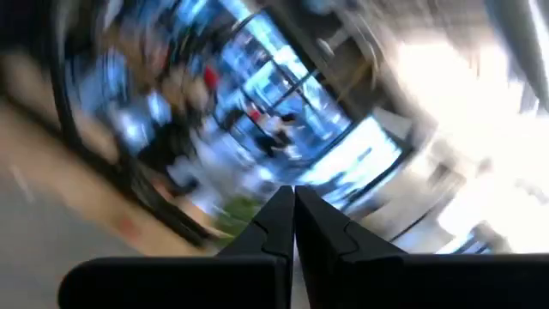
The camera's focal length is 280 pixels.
The spot at pixel (47, 262) nearer to the lens than the spot at pixel (286, 224)? Yes or no?

no

How far into the scene is the spot at pixel (47, 188), counting from the camera, in cm?

From the viewpoint of this photo, the spot at pixel (47, 188) is 50.4 centimetres away.

Find the distance between the spot at pixel (363, 239) and the camera. Measure in cm.

The spot at pixel (363, 239) is at a depth of 6.5 centimetres.

I'd like to know the distance between the spot at pixel (363, 239) and the spot at pixel (47, 188). Measure in cm.

The straight-line distance between the spot at pixel (363, 239) and the spot at pixel (47, 188) is 61.7 centimetres.

